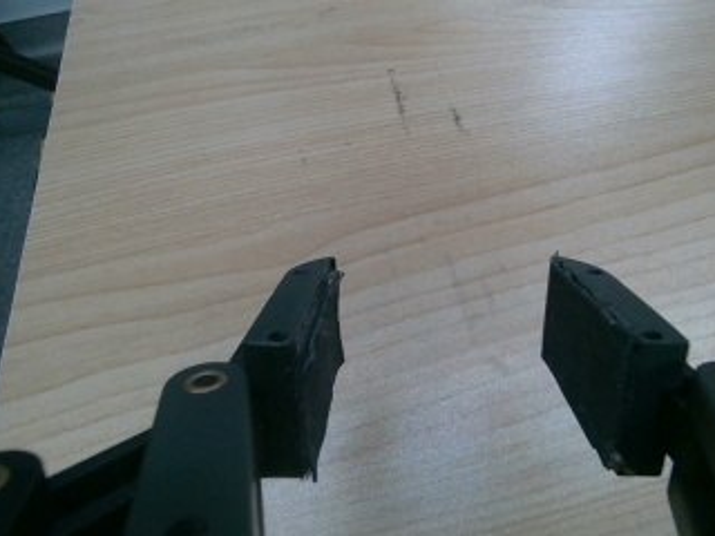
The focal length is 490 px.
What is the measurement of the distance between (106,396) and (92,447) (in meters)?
0.015

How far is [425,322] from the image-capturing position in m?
0.148

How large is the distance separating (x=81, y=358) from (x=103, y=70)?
5.74 inches

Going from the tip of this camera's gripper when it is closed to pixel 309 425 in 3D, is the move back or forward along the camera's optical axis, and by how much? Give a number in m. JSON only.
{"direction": "back", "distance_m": 0.035}

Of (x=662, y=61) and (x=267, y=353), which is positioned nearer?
(x=267, y=353)

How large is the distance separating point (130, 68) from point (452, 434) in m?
0.215

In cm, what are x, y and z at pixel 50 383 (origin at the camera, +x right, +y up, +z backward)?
(-9.3, -3.5, -15.4)

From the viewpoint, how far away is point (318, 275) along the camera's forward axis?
95 millimetres

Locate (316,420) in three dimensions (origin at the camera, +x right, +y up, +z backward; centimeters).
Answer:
(-0.7, -2.6, -8.2)

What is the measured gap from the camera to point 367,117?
198mm

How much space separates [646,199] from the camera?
16.1 cm

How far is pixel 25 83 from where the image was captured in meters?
1.355

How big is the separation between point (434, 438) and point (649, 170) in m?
0.123

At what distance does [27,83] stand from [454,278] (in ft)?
5.193

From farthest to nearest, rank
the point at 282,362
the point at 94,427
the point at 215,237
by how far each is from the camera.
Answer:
1. the point at 215,237
2. the point at 94,427
3. the point at 282,362

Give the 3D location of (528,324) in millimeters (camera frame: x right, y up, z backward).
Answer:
(52, -17, -143)

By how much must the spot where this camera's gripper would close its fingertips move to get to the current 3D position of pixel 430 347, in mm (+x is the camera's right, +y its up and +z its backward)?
(4, -16, -31)

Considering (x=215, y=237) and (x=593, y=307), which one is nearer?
(x=593, y=307)

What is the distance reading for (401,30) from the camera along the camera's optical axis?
0.225 m

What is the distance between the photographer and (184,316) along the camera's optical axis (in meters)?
0.160

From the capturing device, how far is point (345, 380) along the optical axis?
0.142 meters

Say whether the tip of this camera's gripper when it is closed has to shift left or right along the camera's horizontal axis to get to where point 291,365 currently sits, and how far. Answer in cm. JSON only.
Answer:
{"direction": "left", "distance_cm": 2.8}

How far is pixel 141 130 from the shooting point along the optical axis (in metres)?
0.209

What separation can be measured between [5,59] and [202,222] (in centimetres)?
131.8

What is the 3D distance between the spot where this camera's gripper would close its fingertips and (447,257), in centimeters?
4.9

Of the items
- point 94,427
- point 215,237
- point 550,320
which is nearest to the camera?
point 550,320
